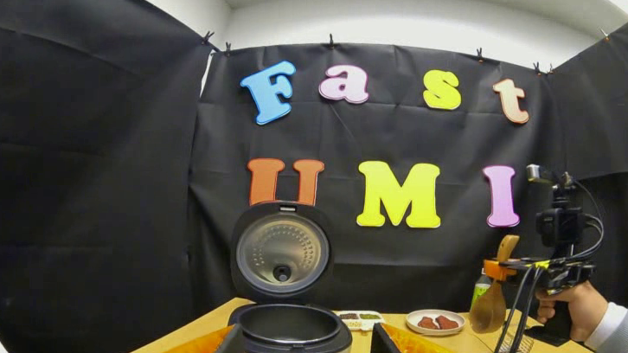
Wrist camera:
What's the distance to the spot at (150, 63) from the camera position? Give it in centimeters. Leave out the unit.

85.0

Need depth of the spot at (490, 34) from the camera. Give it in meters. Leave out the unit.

1.107

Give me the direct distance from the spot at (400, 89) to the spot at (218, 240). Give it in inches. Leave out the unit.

40.8

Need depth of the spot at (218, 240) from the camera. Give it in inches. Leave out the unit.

40.2

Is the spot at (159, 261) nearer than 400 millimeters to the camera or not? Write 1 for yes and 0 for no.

0

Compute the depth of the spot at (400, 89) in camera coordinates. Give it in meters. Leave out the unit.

1.097

